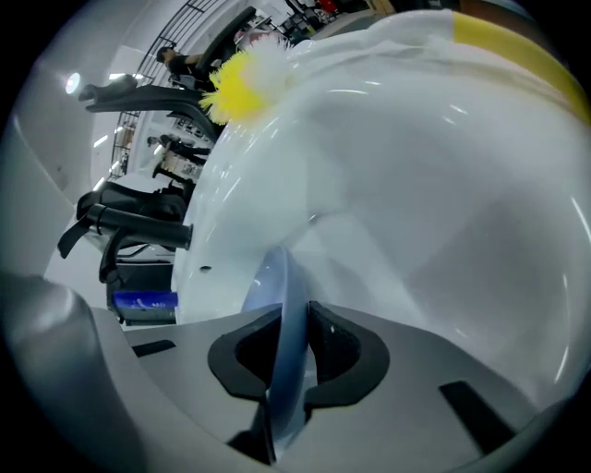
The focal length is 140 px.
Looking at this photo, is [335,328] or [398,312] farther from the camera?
[398,312]

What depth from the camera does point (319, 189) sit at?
143mm

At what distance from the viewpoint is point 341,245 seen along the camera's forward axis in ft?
0.54

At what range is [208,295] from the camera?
0.25 meters

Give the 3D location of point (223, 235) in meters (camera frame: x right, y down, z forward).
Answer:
(-0.105, 0.001, 0.173)

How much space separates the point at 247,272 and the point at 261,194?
14.6 centimetres

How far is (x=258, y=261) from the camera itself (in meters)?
0.22

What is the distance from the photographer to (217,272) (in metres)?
0.21

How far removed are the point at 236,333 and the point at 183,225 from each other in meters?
0.23

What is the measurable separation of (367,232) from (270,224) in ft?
0.38

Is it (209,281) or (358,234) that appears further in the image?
(209,281)

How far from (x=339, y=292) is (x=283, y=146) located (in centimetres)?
16.9

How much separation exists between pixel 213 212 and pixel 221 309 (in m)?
0.27

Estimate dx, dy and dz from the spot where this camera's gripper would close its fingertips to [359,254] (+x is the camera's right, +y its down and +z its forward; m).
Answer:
(0.072, -0.031, 0.044)

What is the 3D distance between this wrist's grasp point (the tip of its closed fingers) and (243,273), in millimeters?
157

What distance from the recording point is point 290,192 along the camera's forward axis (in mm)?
148

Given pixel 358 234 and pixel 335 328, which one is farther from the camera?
pixel 358 234

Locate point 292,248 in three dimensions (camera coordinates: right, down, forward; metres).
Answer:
(-0.015, 0.021, 0.203)

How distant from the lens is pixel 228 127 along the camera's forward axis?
135 mm

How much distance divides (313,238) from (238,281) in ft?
0.54

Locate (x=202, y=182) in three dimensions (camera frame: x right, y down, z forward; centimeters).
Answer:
(-15.2, -8.0, 17.9)

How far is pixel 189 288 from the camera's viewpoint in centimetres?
22.0

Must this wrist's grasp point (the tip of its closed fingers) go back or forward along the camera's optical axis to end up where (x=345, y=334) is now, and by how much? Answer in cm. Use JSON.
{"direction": "back", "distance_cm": 4.3}

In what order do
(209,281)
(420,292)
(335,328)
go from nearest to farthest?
(335,328) → (420,292) → (209,281)

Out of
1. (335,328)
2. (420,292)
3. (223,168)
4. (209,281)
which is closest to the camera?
(335,328)

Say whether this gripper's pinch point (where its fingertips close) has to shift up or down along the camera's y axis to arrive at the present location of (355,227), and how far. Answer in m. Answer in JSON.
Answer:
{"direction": "up", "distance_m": 0.061}

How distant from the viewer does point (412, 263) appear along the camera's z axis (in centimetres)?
11.3
